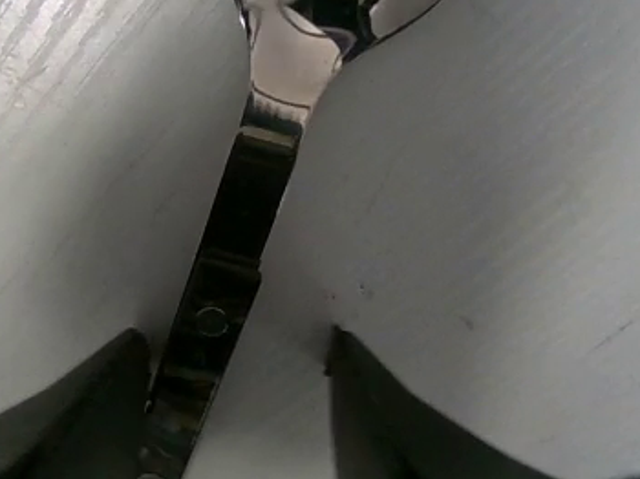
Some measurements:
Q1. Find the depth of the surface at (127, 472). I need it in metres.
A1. 0.126

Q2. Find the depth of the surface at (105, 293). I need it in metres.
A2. 0.140

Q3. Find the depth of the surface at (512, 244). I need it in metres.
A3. 0.138

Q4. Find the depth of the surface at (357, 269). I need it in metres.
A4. 0.139

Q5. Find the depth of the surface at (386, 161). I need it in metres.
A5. 0.130

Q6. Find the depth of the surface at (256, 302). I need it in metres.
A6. 0.141

